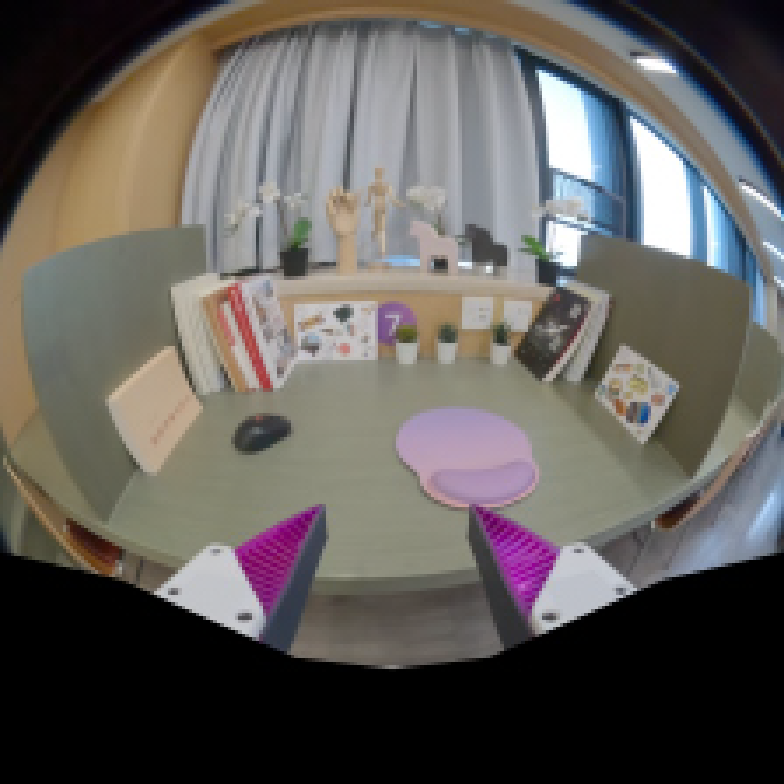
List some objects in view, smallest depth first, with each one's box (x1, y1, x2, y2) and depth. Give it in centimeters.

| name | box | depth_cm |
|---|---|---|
| book | [105, 346, 203, 476] | 41.8 |
| purple mouse pad | [396, 406, 539, 508] | 46.6 |
| black computer mouse | [234, 413, 290, 455] | 46.6 |
| book | [595, 346, 679, 444] | 51.6 |
| book | [228, 284, 273, 392] | 55.4 |
| book | [200, 280, 252, 392] | 57.1 |
| book | [242, 276, 298, 388] | 65.8 |
| book | [564, 280, 612, 382] | 67.9 |
| wooden hand model | [326, 186, 360, 273] | 68.2 |
| book | [514, 287, 592, 382] | 70.5 |
| white orchid plant | [224, 182, 312, 252] | 73.5 |
| small potted plant | [396, 326, 420, 364] | 74.6 |
| white orchid plant | [406, 186, 448, 234] | 75.6 |
| small potted plant | [438, 322, 458, 364] | 75.9 |
| wooden mannequin figure | [364, 168, 406, 256] | 76.0 |
| small potted plant | [490, 322, 511, 364] | 76.3 |
| pink horse figurine | [410, 220, 458, 276] | 76.8 |
| book | [294, 301, 378, 360] | 76.9 |
| black horse figurine | [466, 224, 508, 266] | 77.6 |

